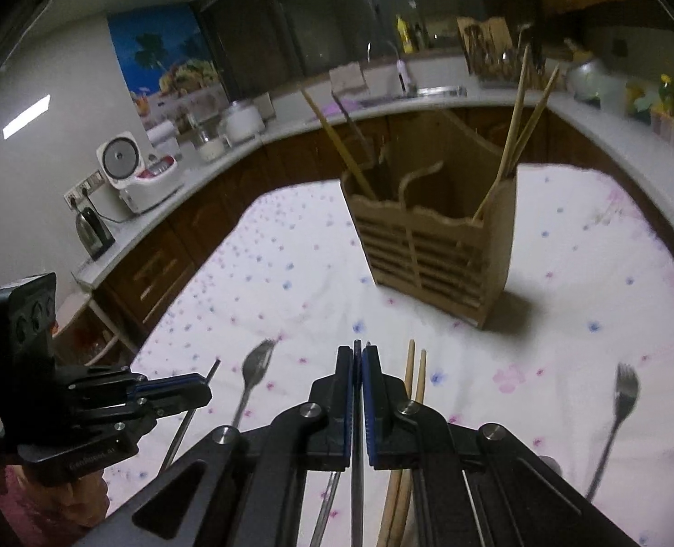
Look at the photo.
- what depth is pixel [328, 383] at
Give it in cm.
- roughly 9.6 cm
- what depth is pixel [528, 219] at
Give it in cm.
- roughly 32.4 cm
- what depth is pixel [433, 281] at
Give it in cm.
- roughly 25.0 cm
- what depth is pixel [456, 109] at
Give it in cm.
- roughly 93.9 cm
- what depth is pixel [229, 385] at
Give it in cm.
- roughly 28.0 cm
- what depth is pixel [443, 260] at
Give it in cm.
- roughly 22.3 cm
